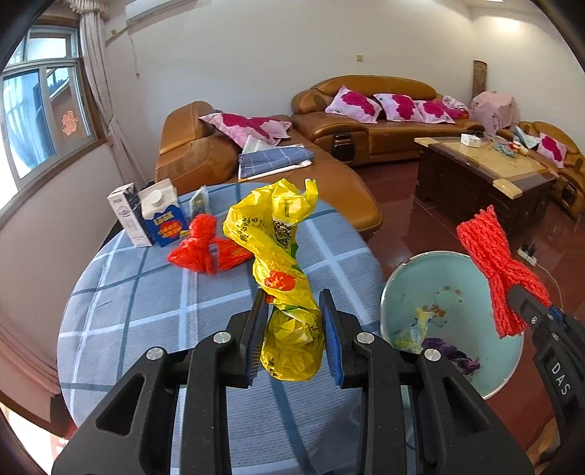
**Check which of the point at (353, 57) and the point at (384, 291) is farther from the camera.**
The point at (353, 57).

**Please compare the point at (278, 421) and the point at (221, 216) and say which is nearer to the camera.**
The point at (278, 421).

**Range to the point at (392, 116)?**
About 72.7 inches.

